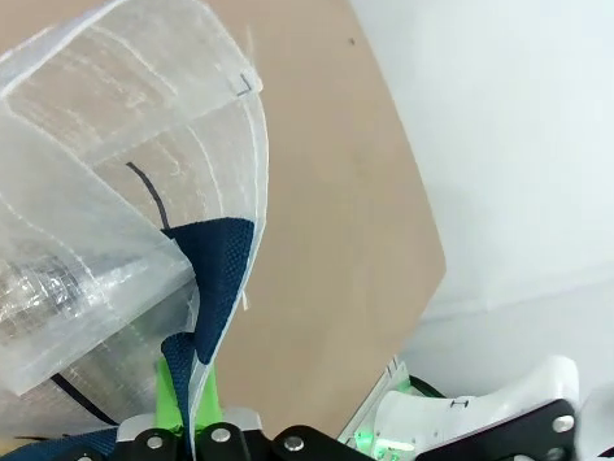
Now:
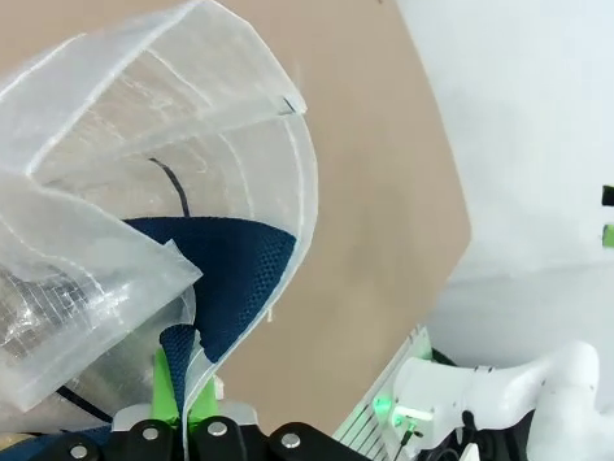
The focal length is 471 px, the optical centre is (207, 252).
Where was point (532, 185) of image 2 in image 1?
[506, 217]
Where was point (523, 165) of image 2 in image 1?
[496, 198]
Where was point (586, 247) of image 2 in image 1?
[561, 274]
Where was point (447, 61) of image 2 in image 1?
[419, 100]
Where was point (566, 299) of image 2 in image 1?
[544, 327]
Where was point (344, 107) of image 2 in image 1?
[320, 145]
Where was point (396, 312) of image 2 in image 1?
[375, 342]
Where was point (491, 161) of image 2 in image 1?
[464, 196]
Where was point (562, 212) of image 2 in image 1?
[536, 242]
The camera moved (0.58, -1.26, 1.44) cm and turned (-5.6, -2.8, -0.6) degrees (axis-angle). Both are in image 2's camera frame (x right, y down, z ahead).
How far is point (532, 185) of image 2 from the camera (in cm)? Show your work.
Same point in image 1: (506, 217)
Lens distortion: too large to triangulate
Estimated depth ≈ 104.5 cm
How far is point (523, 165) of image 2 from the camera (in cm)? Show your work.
Same point in image 1: (496, 198)
Lens distortion: too large to triangulate
Estimated depth ≈ 104.7 cm
